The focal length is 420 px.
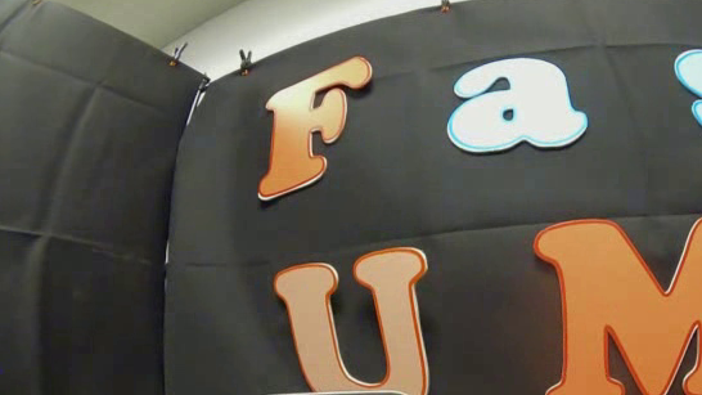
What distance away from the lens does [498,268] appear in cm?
60.3

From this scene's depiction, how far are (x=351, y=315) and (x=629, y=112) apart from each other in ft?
2.16

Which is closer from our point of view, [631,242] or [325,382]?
[631,242]

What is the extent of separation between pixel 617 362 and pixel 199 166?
3.443 feet

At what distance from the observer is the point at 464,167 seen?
2.358 feet

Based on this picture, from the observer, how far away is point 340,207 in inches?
31.87

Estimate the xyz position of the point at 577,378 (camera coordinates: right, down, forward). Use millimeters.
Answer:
(328, 292, 476)

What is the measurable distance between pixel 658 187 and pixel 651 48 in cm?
37.7

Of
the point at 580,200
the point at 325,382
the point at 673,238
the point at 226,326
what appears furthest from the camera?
the point at 226,326

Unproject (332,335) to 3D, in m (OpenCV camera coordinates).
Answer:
(-0.040, 0.275, 0.703)

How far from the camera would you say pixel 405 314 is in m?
0.64

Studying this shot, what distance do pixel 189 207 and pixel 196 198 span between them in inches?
1.14

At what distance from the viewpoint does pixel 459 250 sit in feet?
2.11

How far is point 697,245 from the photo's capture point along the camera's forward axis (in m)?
0.45

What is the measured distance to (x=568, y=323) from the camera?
1.682 feet

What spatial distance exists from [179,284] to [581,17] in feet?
3.71

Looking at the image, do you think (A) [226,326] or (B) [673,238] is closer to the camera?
(B) [673,238]

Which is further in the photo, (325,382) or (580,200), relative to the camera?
(325,382)

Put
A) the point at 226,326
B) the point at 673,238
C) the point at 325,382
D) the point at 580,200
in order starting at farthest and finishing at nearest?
the point at 226,326 → the point at 325,382 → the point at 580,200 → the point at 673,238

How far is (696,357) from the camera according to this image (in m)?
0.40

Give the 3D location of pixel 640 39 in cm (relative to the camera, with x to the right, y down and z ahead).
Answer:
(54.8, -43.6, 66.3)

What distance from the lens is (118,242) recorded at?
0.83m

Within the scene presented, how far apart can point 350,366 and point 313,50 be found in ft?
3.09
